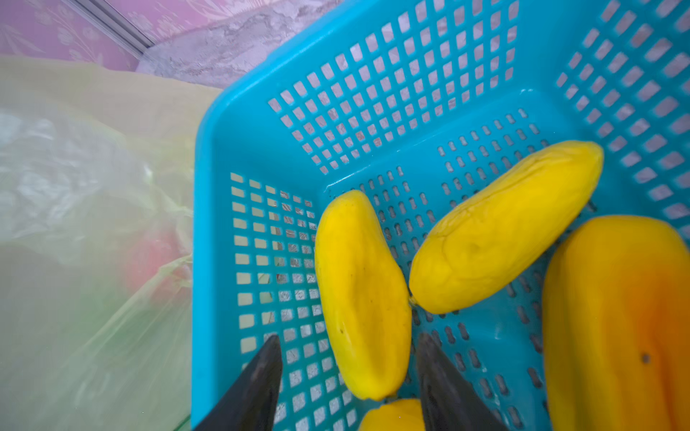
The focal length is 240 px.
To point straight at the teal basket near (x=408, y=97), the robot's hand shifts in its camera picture up.
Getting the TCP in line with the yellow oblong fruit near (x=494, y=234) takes 0.08 meters to the right and 0.02 meters up.
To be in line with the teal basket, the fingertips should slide 0.05 meters to the right.
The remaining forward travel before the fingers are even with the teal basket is 0.14 meters.
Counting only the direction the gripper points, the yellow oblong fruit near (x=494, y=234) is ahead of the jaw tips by 0.05 meters.
